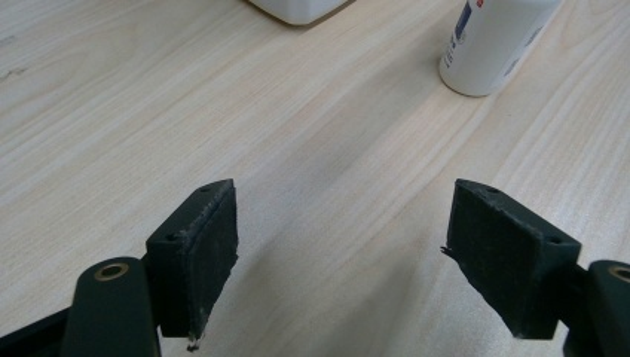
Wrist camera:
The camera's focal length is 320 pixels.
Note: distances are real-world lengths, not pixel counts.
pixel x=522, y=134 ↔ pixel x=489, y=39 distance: 1.8 inches.
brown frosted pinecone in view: Nope.
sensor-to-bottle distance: 5.0 inches.
